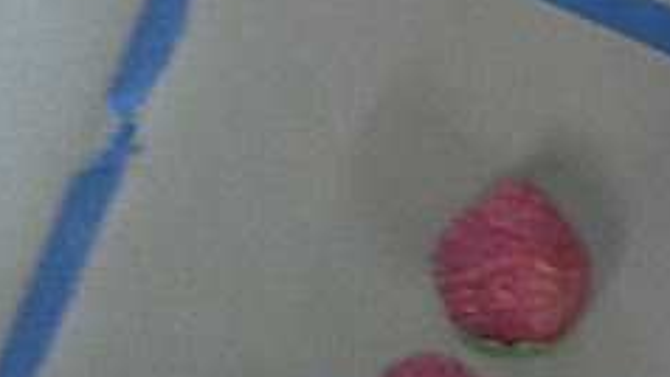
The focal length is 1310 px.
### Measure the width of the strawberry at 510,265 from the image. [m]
0.029 m

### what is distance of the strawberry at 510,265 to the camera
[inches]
9.9 in

